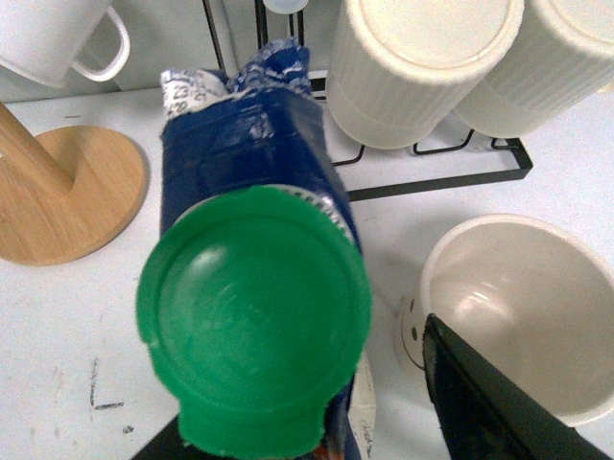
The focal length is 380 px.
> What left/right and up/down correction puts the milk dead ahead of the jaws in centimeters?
Left 1.5 centimeters and up 3.6 centimeters
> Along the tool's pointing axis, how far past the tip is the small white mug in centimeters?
Approximately 14.9 centimeters
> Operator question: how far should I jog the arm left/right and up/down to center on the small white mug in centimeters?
Left 14.0 centimeters and up 5.9 centimeters
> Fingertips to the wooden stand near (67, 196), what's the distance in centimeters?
Approximately 26.6 centimeters
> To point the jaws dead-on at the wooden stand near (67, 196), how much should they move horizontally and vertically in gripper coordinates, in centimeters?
Left 18.7 centimeters and down 4.7 centimeters
